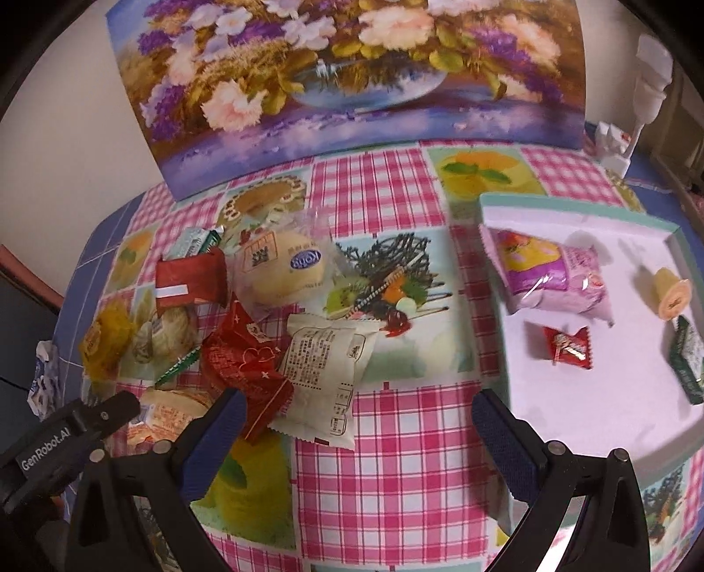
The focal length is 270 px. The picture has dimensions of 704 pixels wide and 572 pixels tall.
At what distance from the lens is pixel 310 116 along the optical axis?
0.24 m

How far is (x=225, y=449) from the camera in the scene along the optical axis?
0.08 m

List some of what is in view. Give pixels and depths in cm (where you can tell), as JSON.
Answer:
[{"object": "flower painting", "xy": [352, 75]}, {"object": "white tray", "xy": [616, 423]}, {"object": "red packet", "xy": [242, 361], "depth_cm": 15.1}, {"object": "purple packet", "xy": [555, 277], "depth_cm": 12.4}, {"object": "small red candy", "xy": [568, 348], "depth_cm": 12.9}, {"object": "white packet", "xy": [326, 374], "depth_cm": 15.5}]

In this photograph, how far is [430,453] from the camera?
141 mm

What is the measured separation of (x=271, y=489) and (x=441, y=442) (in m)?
0.12

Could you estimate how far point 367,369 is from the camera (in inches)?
6.75

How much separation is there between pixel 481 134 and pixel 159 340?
1.296ft

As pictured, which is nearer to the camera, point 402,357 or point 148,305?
point 402,357

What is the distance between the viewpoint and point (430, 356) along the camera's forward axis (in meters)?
0.17

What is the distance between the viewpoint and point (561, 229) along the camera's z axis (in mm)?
178

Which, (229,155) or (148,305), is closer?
(148,305)

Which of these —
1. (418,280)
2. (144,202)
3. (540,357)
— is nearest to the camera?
(540,357)

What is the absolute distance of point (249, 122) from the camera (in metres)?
0.24

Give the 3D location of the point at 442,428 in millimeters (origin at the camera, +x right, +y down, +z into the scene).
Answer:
(52, 72, 146)

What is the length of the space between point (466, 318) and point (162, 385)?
0.27 metres

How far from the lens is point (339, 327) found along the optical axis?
0.608 feet

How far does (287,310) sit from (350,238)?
0.08 m

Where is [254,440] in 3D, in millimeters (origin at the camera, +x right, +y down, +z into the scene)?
(-70, 90, 162)
